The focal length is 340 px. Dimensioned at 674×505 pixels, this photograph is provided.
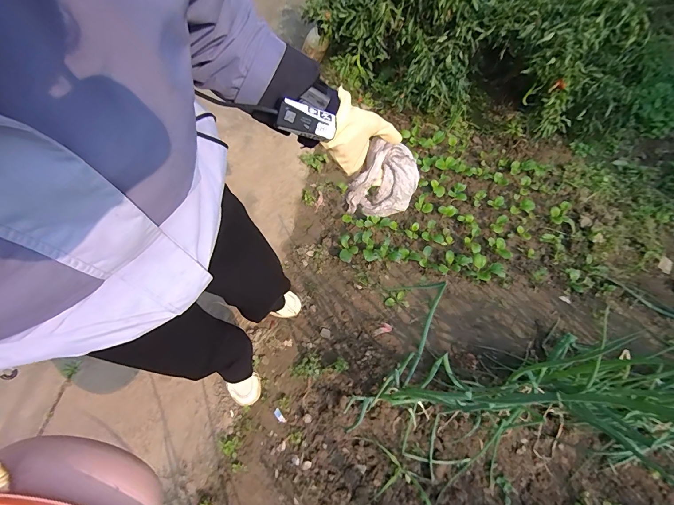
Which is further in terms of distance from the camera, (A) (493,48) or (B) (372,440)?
(A) (493,48)

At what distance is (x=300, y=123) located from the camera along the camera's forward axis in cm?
39.6

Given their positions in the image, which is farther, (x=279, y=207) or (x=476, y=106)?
(x=476, y=106)

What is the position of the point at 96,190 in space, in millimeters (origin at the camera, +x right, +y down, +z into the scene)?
(-134, -34, 189)

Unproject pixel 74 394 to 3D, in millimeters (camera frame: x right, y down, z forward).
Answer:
(-883, 477, 1147)

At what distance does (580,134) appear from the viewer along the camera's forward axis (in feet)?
6.209

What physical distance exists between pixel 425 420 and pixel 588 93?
1.783 metres

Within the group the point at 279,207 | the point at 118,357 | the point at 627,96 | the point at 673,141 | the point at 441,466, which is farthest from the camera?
the point at 673,141

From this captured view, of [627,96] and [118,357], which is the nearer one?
[118,357]

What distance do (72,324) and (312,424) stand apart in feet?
3.250

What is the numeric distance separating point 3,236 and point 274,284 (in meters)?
0.657

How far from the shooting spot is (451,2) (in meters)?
1.419

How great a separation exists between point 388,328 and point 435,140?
1138 millimetres

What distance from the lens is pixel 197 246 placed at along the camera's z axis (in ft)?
1.207

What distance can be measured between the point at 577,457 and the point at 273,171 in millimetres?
1615

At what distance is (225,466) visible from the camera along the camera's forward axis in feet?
3.452

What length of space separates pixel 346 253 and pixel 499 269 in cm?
62.9

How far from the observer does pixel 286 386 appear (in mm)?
1183

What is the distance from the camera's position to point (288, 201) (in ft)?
5.189

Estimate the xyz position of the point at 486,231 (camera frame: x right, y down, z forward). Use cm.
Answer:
(70.0, -10.1, 159.8)

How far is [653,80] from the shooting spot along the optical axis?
188.9 cm

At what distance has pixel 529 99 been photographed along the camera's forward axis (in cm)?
168.5

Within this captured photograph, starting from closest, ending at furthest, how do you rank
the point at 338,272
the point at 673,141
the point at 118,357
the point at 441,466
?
1. the point at 118,357
2. the point at 441,466
3. the point at 338,272
4. the point at 673,141
